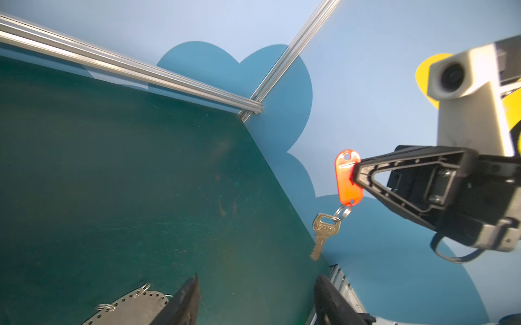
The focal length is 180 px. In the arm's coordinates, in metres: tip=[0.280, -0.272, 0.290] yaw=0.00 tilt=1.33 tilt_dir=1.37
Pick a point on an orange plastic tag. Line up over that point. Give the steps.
Orange plastic tag: pixel (350, 191)
Spot straight below the gripper: below the image
Gap right in the image ≈ 0.079 m
Gap up in the image ≈ 0.078 m
Image right, in the arm's axes = (cos(yaw), sin(yaw)) = (cos(0.00), sin(0.00)) = (1.000, 0.000)
Image up, in the arm's axes = (-sin(yaw), cos(yaw)) = (0.000, 1.000)
Move = gap right · image right + gap up · image up = 0.079 · (1.000, 0.000) + 0.078 · (0.000, 1.000) = (0.079, 0.078) m
Target = tip + move = (0.280, -0.272) + (0.079, 0.078) = (0.359, -0.194) m
Length of the move = √(0.079² + 0.078²) = 0.111 m
Lined up before the move (within 0.02 m)? 0.111 ≥ 0.02, so no
